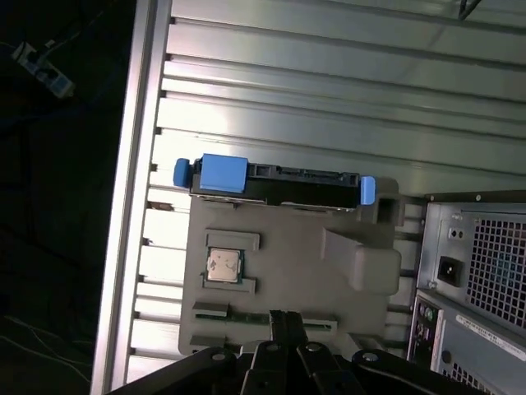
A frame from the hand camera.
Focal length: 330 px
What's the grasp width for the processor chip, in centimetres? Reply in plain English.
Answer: Around 3.4 cm, I'd say.
